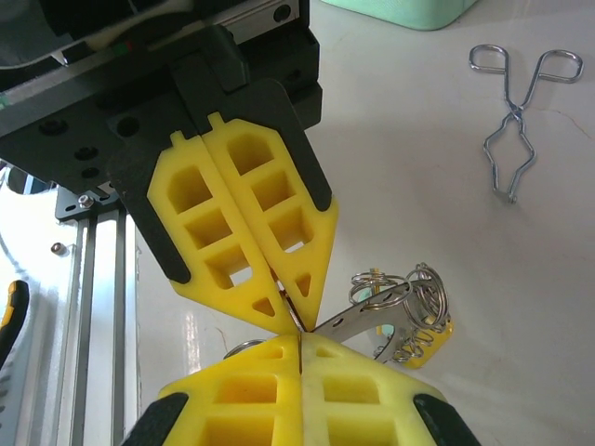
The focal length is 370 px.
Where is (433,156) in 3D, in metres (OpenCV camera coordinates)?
(0.125, -0.060, 0.329)

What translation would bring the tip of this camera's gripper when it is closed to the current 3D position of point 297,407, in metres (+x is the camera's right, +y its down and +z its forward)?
(-0.001, -0.003, -0.034)

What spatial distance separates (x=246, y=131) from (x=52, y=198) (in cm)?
37.0

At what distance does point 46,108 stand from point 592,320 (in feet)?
1.021

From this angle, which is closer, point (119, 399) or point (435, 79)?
point (119, 399)

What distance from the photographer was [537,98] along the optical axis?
1.143 feet

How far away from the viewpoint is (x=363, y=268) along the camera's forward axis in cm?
28.2

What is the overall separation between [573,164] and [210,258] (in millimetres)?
331

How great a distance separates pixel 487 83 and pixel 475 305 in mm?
242

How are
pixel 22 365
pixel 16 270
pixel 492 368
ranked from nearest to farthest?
1. pixel 492 368
2. pixel 22 365
3. pixel 16 270

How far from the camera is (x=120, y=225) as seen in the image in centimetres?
34.5

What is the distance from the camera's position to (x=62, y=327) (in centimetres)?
29.4

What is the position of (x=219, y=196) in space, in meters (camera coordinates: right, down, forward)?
(-0.020, -0.007, 0.097)

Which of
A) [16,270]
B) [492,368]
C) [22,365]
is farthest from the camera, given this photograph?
[16,270]

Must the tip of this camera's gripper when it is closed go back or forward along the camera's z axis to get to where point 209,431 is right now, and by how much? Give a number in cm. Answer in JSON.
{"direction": "back", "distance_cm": 3.5}

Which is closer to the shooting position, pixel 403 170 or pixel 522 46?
pixel 403 170

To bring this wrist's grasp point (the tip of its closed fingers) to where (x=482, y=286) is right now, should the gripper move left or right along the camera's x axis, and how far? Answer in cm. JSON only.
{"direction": "right", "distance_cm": 13.2}

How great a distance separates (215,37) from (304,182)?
4.7 cm

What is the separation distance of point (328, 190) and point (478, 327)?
0.201 metres

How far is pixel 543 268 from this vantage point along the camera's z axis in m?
0.260

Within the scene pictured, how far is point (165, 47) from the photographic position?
0.098 m

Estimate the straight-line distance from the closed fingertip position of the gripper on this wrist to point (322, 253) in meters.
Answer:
0.027

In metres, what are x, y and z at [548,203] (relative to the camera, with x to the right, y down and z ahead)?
(0.200, -0.015, 0.286)

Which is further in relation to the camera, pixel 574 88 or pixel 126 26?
pixel 574 88

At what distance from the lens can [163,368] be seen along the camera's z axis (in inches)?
10.40

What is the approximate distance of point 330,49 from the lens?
0.442 meters

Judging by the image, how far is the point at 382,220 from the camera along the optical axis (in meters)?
0.302
